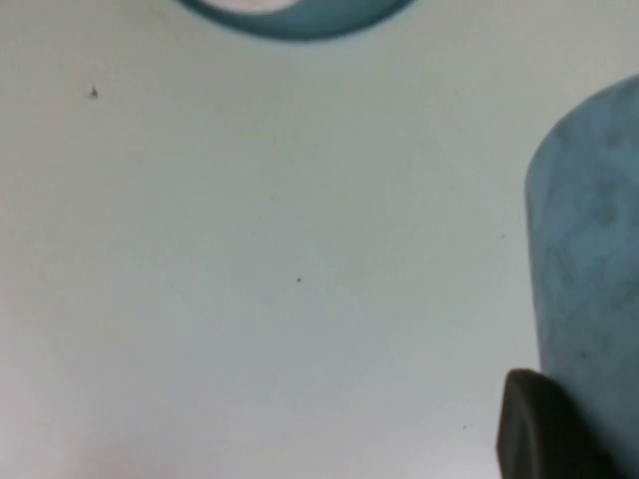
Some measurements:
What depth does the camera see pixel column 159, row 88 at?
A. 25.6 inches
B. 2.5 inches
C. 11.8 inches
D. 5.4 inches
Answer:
C. 11.8 inches
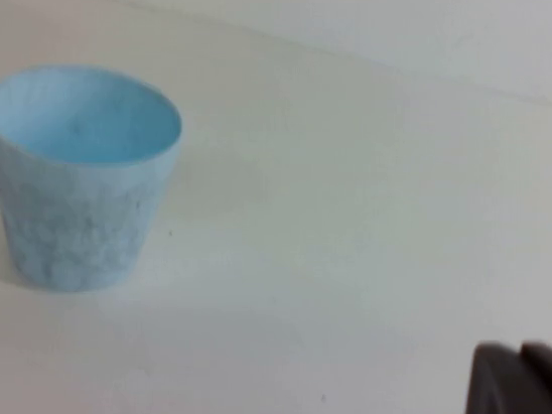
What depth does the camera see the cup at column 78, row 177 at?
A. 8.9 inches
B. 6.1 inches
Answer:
A. 8.9 inches
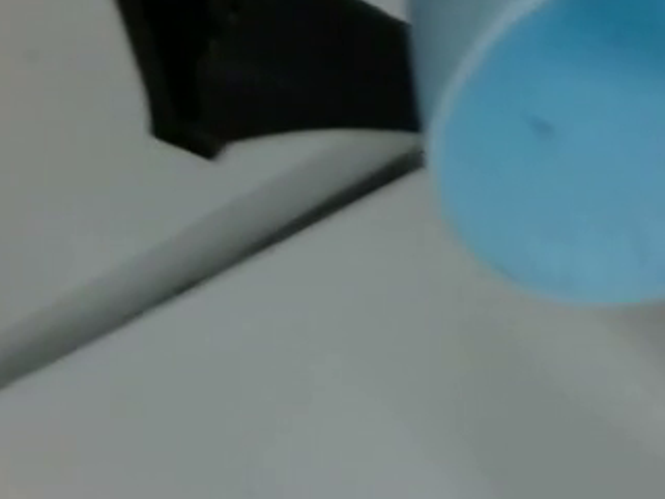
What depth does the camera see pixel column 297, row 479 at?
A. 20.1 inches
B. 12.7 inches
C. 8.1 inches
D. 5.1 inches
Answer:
A. 20.1 inches
